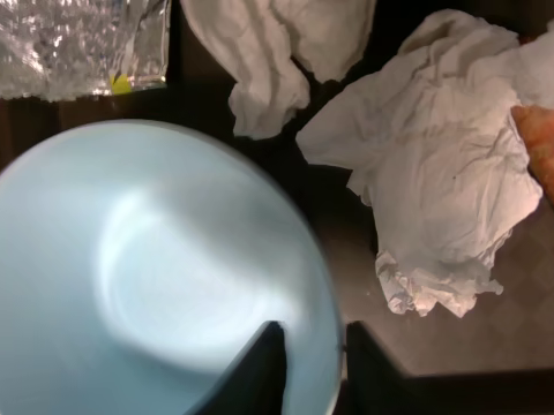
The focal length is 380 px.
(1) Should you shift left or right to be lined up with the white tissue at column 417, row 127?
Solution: right
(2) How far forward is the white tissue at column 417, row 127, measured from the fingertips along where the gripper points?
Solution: about 4.5 cm
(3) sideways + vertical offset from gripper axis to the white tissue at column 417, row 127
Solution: 3.4 cm to the right, 4.3 cm up
